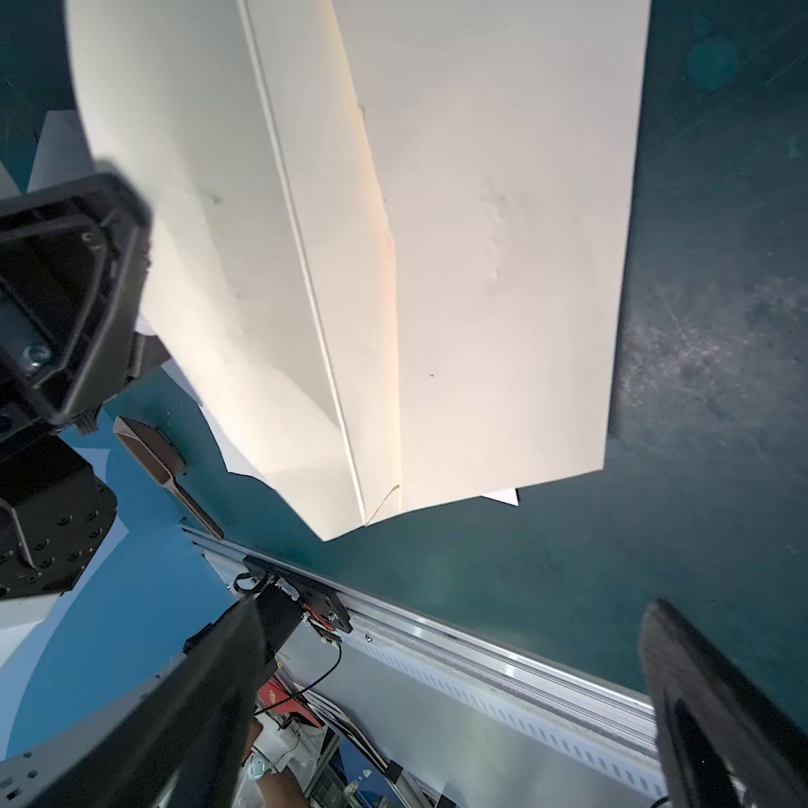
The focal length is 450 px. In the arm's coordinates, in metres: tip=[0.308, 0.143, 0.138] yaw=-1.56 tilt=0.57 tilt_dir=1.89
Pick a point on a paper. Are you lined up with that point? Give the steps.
Paper: at (425, 244)
Spot straight below the gripper: (611, 339)
Offset right in the picture ≈ -0.089 m
Offset up in the picture ≈ 0.020 m
Picture right, in the arm's axes = (cos(yaw), sin(yaw)) = (cos(-1.56), sin(-1.56)) = (0.011, -1.000)
Picture up, in the arm's axes = (-sin(yaw), cos(yaw)) = (1.000, 0.011)
Move = offset right × picture right + offset up × picture up = -0.089 × (0.011, -1.000) + 0.020 × (1.000, 0.011) = (0.019, 0.089) m
Target = tip + move = (0.308, 0.143) + (0.019, 0.089) = (0.327, 0.232) m
Length of the move = √(0.019² + 0.089²) = 0.091 m
Lined up (within 0.02 m)? 0.091 ≥ 0.02, so no
